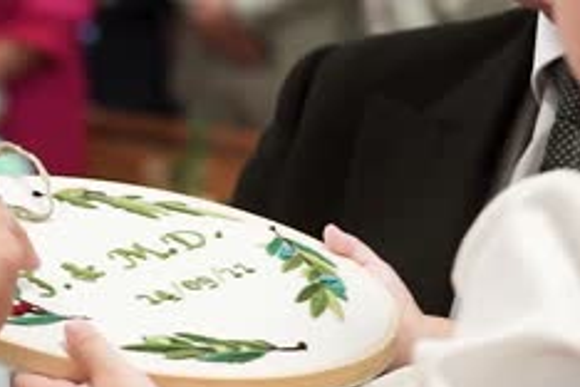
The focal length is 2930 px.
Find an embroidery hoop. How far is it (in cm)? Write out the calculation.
Pixel: (187, 338)
Edges: (3, 199), (390, 348)
Apparent size = sqrt((390 - 3)^2 + (348 - 199)^2) = 415 px
True size ≈ 21.5 cm
Distance = focal length * true size / apparent size = 2930 * 21.5 / 415 = 151.8 cm
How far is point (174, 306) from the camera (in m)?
1.56
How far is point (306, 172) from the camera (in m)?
1.83
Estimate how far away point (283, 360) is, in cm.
150.5
